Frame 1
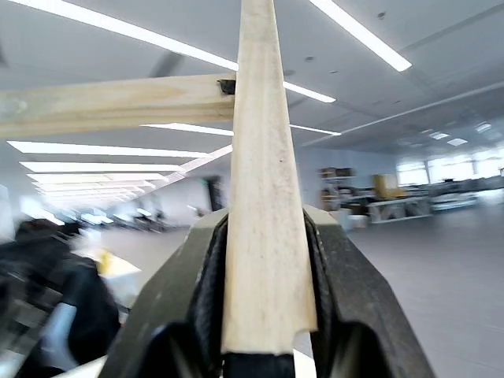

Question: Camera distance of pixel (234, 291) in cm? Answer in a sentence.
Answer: From the lens, pixel (234, 291) is about 6.4 cm away.

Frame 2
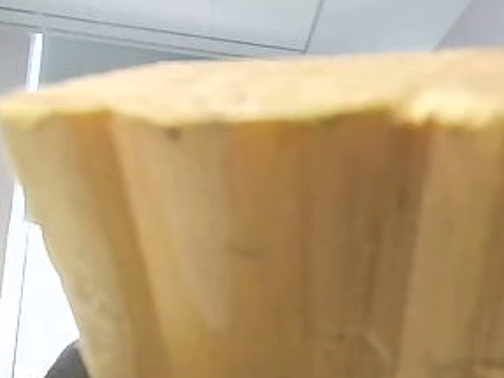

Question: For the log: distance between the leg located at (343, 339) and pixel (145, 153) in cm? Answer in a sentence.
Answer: From the leg located at (343, 339) to pixel (145, 153) it is 3.1 cm.

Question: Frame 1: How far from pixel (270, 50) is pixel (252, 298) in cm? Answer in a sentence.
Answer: Pixel (252, 298) and pixel (270, 50) sit about 10.8 cm from each other.

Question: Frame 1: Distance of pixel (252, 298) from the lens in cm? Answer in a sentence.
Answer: Seen from the camera, pixel (252, 298) lies at a depth of 6.3 cm.

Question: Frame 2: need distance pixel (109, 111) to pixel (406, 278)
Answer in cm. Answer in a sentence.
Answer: As the crow flies, pixel (109, 111) to pixel (406, 278) is 3.9 cm.

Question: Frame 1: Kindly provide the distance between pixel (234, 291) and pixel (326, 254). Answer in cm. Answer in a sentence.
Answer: Measured in 3D, the distance from pixel (234, 291) to pixel (326, 254) is 2.7 cm.

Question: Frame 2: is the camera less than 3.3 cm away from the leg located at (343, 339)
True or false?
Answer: False.

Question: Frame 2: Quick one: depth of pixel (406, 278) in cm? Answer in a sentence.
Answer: Looking through the camera, pixel (406, 278) is about 5.8 cm away.

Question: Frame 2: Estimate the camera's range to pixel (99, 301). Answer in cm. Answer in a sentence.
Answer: Measured from the camera, pixel (99, 301) is 6.9 cm away.

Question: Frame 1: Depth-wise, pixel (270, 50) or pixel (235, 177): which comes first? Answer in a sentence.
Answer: From the camera's viewpoint, the closer of pixel (270, 50) and pixel (235, 177) is pixel (235, 177).

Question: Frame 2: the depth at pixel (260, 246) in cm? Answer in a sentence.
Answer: Relative to the camera, pixel (260, 246) sits at a depth of 6.1 cm.

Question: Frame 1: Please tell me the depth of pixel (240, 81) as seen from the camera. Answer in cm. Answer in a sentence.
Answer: The camera is separated from pixel (240, 81) by 10.4 cm.

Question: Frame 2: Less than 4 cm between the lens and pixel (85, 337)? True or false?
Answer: False.

